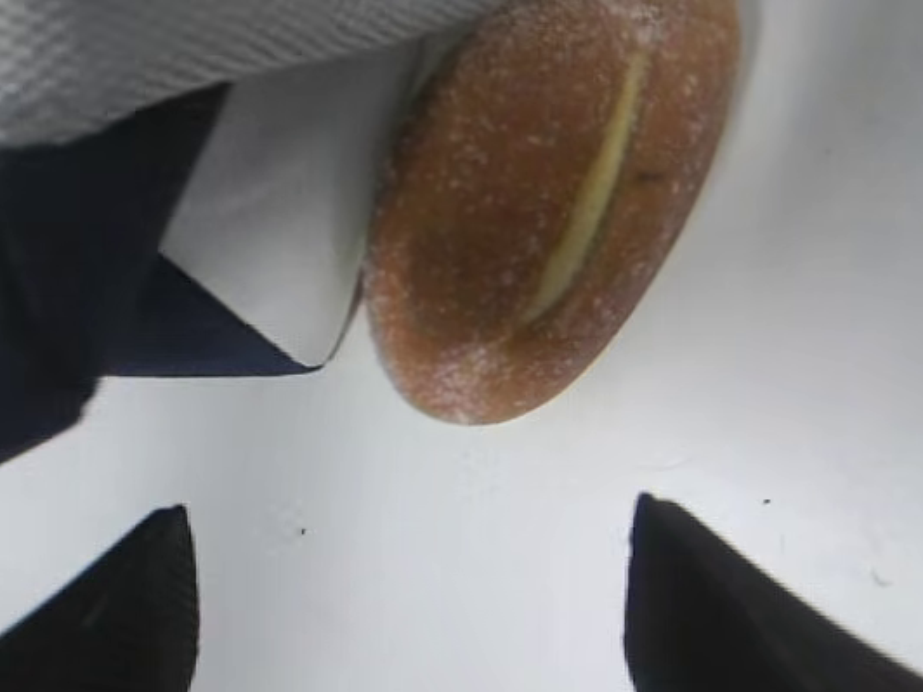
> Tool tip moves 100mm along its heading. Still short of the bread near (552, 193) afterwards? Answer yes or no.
no
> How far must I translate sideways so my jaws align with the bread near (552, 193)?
30mm to the right
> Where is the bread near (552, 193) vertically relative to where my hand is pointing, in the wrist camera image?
37mm up
